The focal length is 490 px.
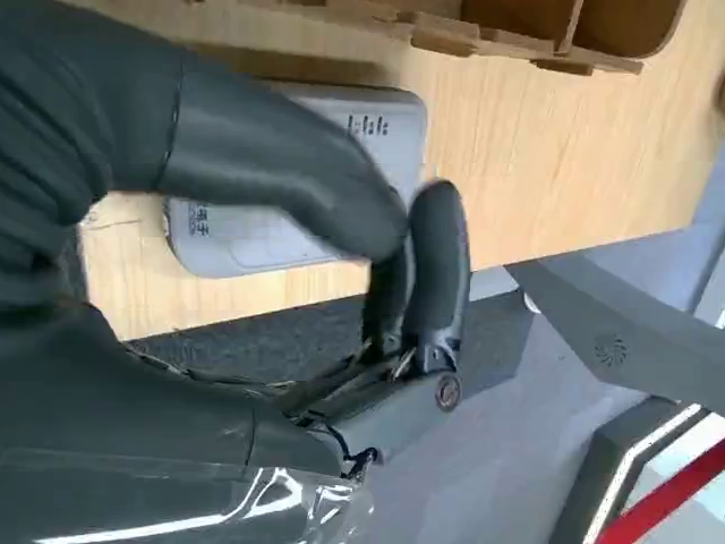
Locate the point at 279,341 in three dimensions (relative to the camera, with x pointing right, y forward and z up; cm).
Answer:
(-21.0, 128.1, -17.9)

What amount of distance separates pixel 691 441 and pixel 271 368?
9.792ft

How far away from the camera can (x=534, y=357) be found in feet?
6.808

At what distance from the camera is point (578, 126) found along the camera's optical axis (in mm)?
374

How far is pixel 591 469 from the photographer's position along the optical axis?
2987mm

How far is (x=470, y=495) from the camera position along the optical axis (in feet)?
7.555

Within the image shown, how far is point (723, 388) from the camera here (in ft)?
3.294

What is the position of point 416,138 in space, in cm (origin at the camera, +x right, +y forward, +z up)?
(2.9, 26.1, 7.1)

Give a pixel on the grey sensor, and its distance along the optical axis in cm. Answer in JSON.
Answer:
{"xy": [255, 236], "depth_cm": 23.5}

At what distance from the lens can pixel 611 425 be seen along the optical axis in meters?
2.993

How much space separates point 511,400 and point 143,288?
211.4 cm

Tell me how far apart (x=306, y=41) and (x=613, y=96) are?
0.898 ft

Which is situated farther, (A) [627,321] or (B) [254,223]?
(A) [627,321]

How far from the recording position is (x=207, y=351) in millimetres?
1182

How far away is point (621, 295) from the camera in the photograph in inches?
49.44

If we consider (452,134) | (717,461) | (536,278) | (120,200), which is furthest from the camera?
(536,278)

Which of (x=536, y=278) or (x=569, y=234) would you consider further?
(x=536, y=278)

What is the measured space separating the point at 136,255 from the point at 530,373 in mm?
2117
